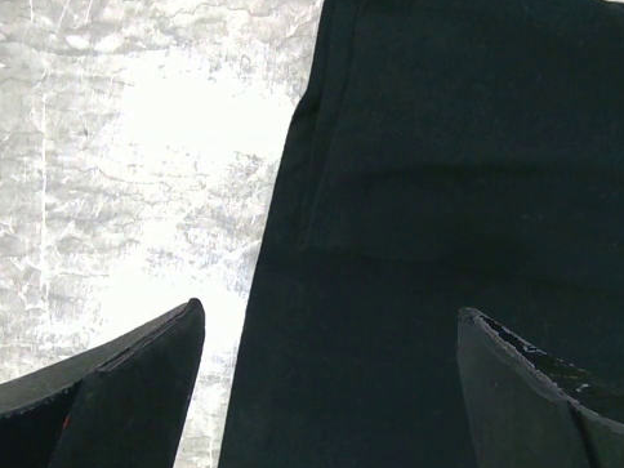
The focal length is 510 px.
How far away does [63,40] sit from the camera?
0.774ft

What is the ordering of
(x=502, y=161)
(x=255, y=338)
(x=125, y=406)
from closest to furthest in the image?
(x=125, y=406), (x=502, y=161), (x=255, y=338)

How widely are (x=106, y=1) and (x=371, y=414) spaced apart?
0.232m

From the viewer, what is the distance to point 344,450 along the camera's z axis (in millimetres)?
259

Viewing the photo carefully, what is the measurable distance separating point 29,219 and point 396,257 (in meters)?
0.175

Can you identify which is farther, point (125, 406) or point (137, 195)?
point (137, 195)

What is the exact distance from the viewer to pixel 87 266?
0.250m

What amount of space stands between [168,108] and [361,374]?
0.158 metres

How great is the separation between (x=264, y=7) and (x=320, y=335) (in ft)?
0.512

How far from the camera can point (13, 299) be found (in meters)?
0.252

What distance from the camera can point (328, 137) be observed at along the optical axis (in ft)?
0.768

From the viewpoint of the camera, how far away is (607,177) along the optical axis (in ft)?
0.767

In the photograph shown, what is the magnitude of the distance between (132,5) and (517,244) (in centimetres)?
20.9

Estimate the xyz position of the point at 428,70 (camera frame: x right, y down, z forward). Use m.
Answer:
(0.053, -0.073, 0.227)

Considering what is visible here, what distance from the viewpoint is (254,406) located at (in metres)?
0.257

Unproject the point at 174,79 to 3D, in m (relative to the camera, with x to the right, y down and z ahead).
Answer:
(-0.062, -0.070, 0.237)

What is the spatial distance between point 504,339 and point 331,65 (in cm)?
15.9

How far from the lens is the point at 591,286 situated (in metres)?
0.243

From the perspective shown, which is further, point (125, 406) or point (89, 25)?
point (89, 25)

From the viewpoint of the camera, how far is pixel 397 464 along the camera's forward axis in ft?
0.854

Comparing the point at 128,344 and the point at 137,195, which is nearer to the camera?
the point at 128,344

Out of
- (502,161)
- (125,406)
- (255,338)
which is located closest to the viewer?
(125,406)

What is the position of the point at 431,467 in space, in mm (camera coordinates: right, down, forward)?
(64, 125, 260)
